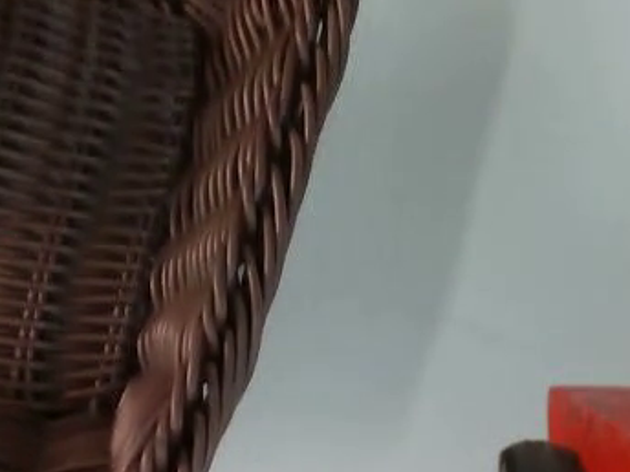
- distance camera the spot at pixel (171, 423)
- 25.8 centimeters.
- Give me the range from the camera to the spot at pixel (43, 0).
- Estimated at 34.4 centimeters.
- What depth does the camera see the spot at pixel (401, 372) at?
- It's roughly 33.0 centimeters from the lens.
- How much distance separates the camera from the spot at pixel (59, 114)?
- Close to 33.5 centimeters.
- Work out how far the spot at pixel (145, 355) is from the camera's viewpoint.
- 30.9 centimeters.
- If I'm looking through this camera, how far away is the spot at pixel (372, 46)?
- I'd estimate 35.5 centimeters.
